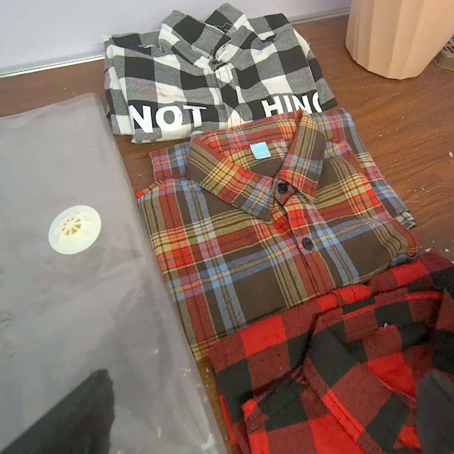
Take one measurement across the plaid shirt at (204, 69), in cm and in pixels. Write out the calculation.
Physical size ≈ 29.4 cm
Opposite edges: (105, 89), (310, 49)
Apparent size = √((310 - 105)² + (89 - 49)²) = 209 px
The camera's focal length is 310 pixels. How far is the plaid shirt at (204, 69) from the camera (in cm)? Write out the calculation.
Distance = focal length · physical size / apparent size = 310 · 29.4 / 209 = 43.6 cm
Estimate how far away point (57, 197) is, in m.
0.353
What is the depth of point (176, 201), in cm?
33.8
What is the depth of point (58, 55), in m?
0.473
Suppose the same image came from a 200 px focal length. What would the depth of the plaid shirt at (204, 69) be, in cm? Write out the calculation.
Distance = focal length · physical size / apparent size = 200 · 29.4 / 209 = 28.1 cm
